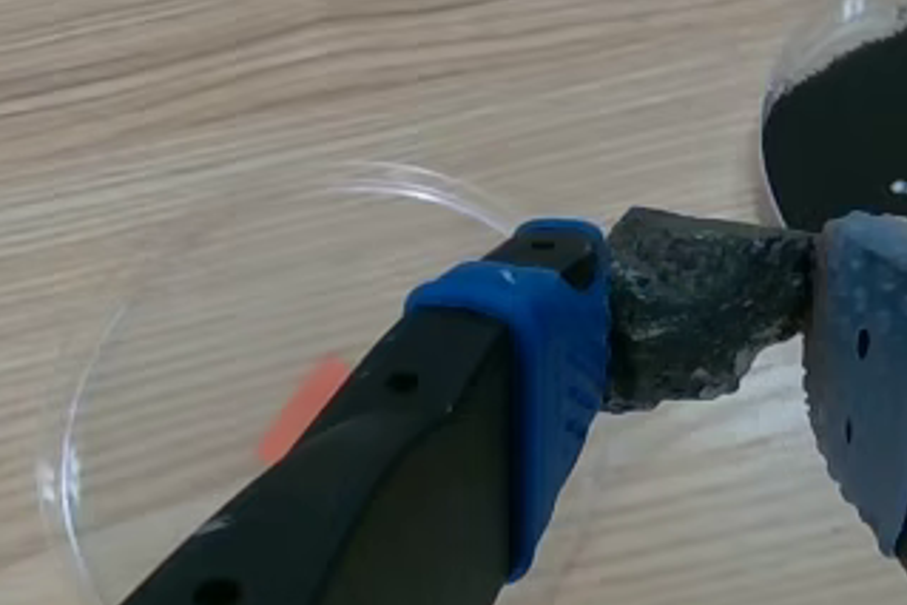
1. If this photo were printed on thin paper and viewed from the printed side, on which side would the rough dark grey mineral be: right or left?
right
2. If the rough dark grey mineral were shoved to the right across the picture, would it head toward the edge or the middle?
the edge
